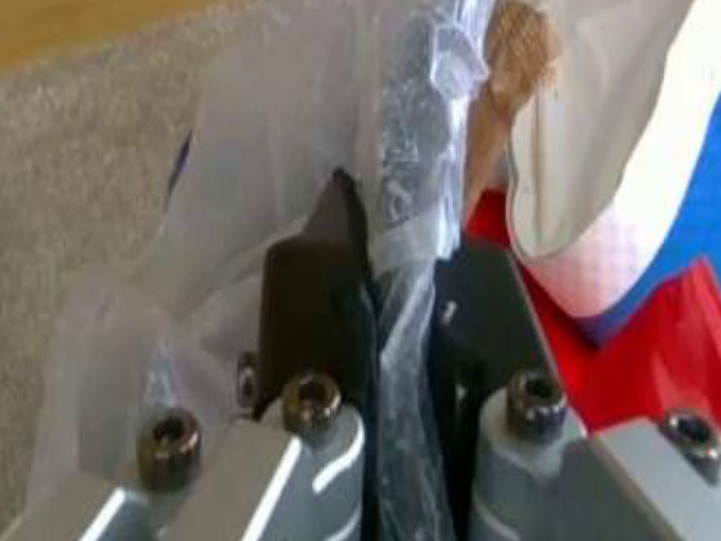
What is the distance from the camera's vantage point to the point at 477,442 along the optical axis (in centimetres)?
10.1

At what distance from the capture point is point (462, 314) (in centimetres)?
10.9

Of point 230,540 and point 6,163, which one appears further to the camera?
point 6,163

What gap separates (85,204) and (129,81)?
9.9cm

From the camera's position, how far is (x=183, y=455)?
0.091 metres

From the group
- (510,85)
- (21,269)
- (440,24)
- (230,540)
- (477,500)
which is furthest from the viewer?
(21,269)

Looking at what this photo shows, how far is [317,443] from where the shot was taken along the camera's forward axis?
89 millimetres

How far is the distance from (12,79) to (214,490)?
513 mm

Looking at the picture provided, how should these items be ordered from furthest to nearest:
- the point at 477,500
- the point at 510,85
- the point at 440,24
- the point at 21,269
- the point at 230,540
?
the point at 21,269
the point at 510,85
the point at 440,24
the point at 477,500
the point at 230,540

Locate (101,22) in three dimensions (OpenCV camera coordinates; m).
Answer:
(-0.208, -0.149, 0.552)

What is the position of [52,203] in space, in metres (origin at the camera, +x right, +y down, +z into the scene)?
(-0.223, -0.037, 0.499)

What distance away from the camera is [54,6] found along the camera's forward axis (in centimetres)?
50.3

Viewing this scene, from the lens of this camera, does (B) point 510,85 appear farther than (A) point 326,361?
Yes

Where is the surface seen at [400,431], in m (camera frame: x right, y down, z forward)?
(0.005, 0.017, 0.105)

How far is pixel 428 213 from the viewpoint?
0.368ft

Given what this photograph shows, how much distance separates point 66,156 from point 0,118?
0.163 feet

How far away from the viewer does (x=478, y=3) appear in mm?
127

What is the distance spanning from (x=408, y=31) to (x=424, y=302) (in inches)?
1.49

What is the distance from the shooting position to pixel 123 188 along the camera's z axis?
0.535 metres

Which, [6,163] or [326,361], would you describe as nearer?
[326,361]

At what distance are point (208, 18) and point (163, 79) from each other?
0.080m

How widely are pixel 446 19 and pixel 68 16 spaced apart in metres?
0.475

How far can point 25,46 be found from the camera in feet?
1.670
